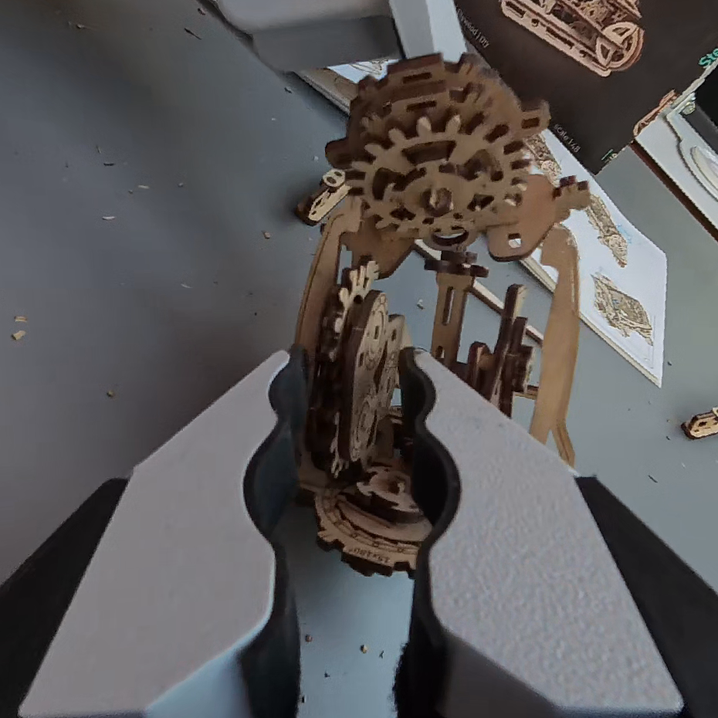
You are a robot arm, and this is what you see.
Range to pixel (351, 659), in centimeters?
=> About 15.4 centimeters from the camera.
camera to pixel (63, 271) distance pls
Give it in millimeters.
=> Roughly 174 millimeters from the viewpoint.
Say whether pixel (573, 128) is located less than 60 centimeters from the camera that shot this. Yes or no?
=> yes
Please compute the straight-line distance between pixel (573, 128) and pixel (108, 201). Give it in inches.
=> roughly 12.8 inches
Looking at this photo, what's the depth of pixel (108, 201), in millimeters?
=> The camera is 196 millimeters from pixel (108, 201).
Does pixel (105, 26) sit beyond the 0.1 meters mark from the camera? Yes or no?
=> yes
